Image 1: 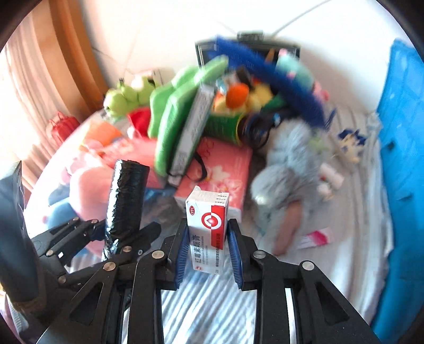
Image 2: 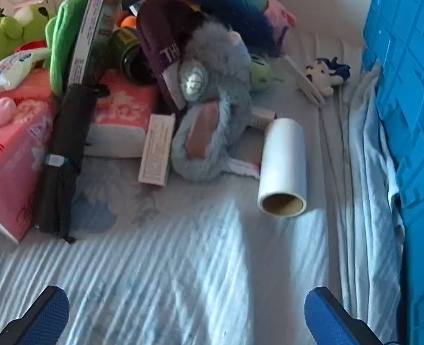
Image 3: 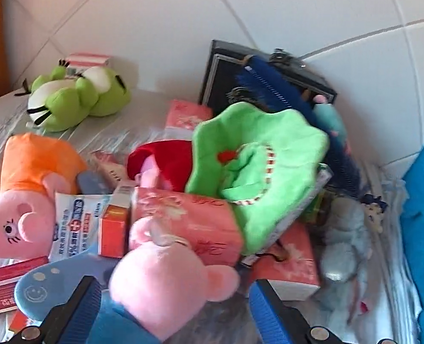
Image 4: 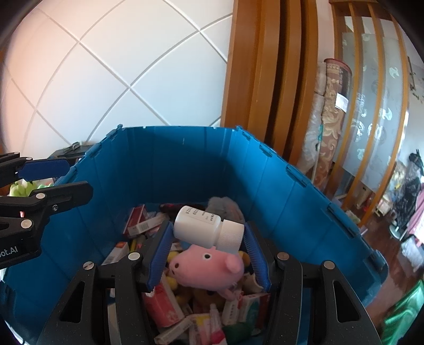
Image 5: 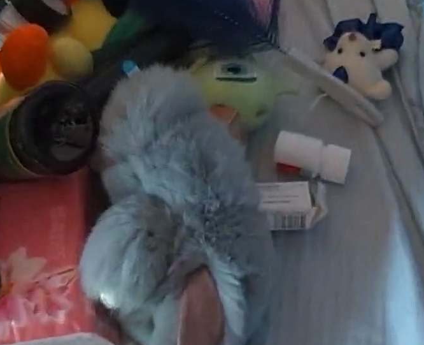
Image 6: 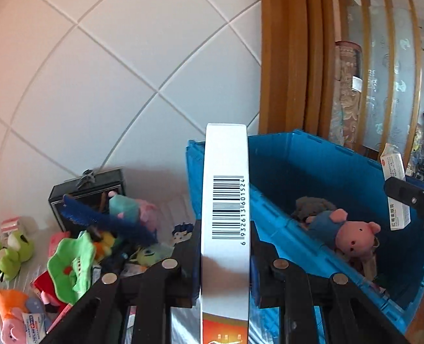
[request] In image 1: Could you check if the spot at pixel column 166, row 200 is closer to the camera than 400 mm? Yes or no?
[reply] yes
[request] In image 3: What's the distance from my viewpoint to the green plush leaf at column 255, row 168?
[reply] around 325 mm
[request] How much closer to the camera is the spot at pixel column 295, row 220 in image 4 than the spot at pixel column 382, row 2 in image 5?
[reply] 160 mm
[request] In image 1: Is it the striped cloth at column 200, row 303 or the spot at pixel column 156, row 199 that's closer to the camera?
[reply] the striped cloth at column 200, row 303
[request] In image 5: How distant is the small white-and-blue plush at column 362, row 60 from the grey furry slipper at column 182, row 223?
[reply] around 204 mm
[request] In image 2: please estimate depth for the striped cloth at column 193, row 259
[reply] around 239 mm
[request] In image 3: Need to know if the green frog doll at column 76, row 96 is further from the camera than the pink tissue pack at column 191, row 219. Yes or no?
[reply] yes
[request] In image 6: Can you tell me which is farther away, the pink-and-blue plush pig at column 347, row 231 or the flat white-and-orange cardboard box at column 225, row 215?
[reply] the pink-and-blue plush pig
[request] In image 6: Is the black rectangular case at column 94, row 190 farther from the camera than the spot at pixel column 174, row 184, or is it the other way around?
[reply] the spot at pixel column 174, row 184
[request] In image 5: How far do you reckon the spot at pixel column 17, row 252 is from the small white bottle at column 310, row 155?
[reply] around 189 mm
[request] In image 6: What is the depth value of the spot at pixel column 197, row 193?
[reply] around 499 mm
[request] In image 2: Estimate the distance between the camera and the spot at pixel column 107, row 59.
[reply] around 317 mm
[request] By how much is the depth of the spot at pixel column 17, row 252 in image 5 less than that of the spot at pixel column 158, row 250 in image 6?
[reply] 307 mm
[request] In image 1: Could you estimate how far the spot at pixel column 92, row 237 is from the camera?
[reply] around 113 mm
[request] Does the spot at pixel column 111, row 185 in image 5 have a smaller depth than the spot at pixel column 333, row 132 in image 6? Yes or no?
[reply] yes
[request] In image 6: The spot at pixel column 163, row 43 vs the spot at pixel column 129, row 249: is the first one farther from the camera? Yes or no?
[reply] yes
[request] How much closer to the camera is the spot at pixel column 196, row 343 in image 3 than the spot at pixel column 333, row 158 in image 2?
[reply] 86 mm
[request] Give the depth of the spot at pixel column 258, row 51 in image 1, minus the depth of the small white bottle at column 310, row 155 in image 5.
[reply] 42 mm
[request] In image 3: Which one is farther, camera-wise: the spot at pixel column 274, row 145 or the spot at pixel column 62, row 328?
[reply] the spot at pixel column 274, row 145
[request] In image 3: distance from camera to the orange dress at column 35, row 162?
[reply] around 262 mm
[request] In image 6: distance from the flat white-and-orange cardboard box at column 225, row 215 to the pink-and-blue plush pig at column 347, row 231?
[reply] around 374 mm
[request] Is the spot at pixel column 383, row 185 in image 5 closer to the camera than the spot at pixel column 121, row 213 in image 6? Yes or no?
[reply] yes
